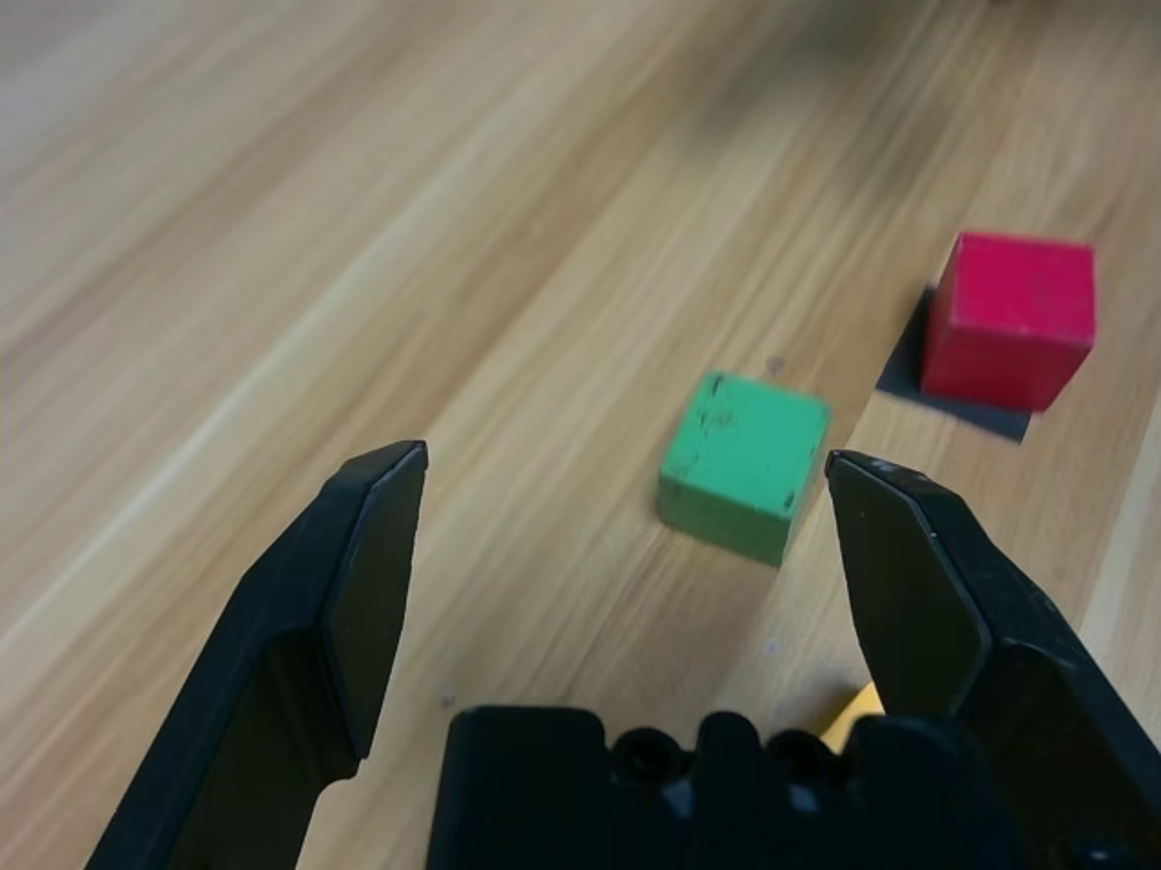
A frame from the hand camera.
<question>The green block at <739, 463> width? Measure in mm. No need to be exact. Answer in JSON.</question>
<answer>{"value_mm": 40}</answer>
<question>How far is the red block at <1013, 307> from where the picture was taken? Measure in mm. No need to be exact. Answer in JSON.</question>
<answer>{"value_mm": 215}</answer>
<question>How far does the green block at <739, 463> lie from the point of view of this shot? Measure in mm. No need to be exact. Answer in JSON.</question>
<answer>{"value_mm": 203}</answer>
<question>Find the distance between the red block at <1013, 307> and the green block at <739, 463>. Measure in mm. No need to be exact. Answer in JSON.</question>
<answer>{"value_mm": 99}</answer>
